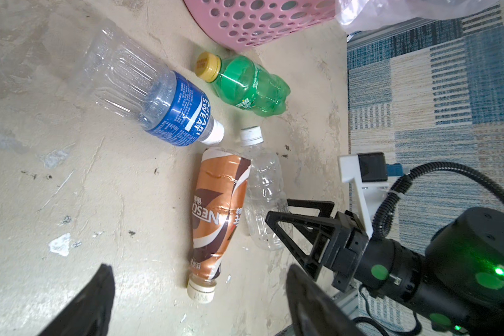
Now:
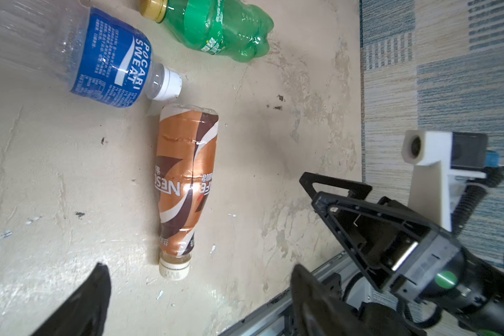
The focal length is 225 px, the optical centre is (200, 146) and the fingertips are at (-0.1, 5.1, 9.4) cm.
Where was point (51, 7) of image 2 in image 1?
[156, 73]
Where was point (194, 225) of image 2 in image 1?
[223, 252]
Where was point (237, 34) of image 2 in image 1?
[265, 97]
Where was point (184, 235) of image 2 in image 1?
[215, 260]
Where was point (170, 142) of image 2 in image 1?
[213, 178]
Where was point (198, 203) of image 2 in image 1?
[230, 232]
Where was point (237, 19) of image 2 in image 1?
[265, 85]
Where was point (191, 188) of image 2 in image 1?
[227, 219]
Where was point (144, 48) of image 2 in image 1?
[207, 105]
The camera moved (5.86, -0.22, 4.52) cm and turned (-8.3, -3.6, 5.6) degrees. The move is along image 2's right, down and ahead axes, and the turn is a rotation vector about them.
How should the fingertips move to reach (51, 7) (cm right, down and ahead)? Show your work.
In image 1: (156, 73)
Lens distortion: small
With the camera's turn undone = (156, 73) rotated by (8.3, 3.6, -5.6) degrees = (160, 40)
Disparity in x = 160 - 51 = 109 px
Pixels from centre = 160 - 200 = -40 px
Depth = (focal length · move right - pixels from centre · move ahead) / disparity = (225 · 5.86 - (-40) · 4.52) / 109 = (1318.5 - (-180.8)) / 109 = 1499.3 / 109 = 13.8 cm
Right of the camera ≈ -9.1 cm
Down from the camera ≈ -8.0 cm
From the fingertips = (right, down, depth) - fingertips = (-9.1, -8.0, 13.8) - (-0.1, 5.1, 9.4) = (-9.0, -13.1, 4.4) cm
Between the fingers? no
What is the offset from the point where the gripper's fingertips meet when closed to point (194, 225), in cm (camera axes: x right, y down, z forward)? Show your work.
In image 1: (223, 252)
Lens distortion: small
With the camera's turn undone = (223, 252) rotated by (8.3, 3.6, -5.6) degrees = (244, 212)
Disparity in x = 244 - 194 = 50 px
Pixels from centre = 244 - 200 = 44 px
Depth = (focal length · move right - pixels from centre · move ahead) / disparity = (225 · 5.86 - 44 · 4.52) / 50 = (1318.5 - 198.88) / 50 = 1119.62 / 50 = 22.4 cm
Right of the camera ≈ -0.6 cm
Down from the camera ≈ 7.3 cm
From the fingertips = (right, down, depth) - fingertips = (-0.6, 7.3, 22.4) - (-0.1, 5.1, 9.4) = (-0.5, 2.2, 13.0) cm
Between the fingers? no
